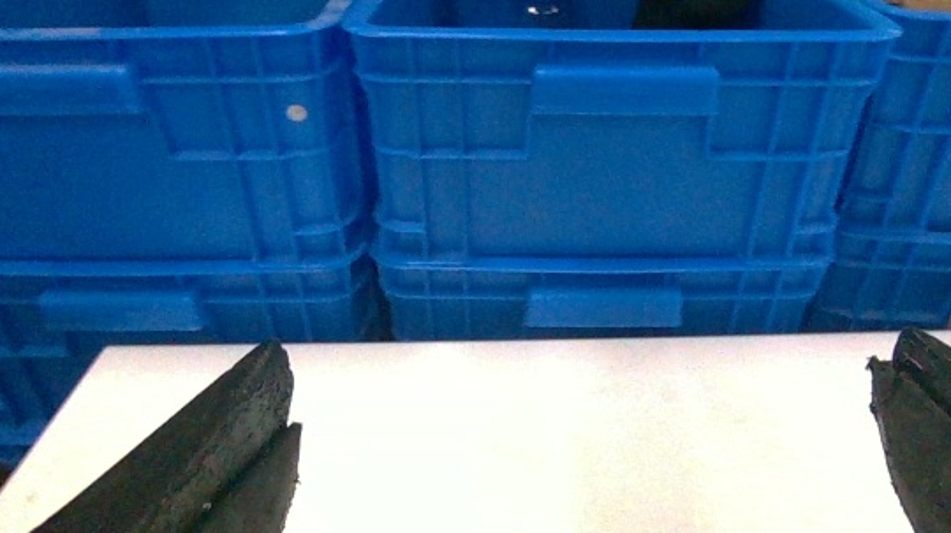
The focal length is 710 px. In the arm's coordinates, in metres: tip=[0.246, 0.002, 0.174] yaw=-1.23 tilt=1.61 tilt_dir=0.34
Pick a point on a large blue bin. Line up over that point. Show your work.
Large blue bin: pixel (596, 138)
Where the gripper would land: below the picture
Error right in the picture ~ 0.033 m
Error up in the picture ~ 0.315 m
Picture right, in the arm's axes = (cos(yaw), sin(yaw)) = (cos(-1.23), sin(-1.23)) = (0.334, -0.942)
Picture up, in the arm's axes = (-sin(yaw), cos(yaw)) = (0.942, 0.334)
Move = error right * picture right + error up * picture up = 0.033 * (0.334, -0.942) + 0.315 * (0.942, 0.334) = (0.308, 0.074) m
Goal = tip + move = (0.246, 0.002) + (0.308, 0.074) = (0.554, 0.076) m
Length of the move = sqrt(0.308**2 + 0.074**2) = 0.317 m
Lined up before moving (within 0.02 m)? 0.317 >= 0.02, so no
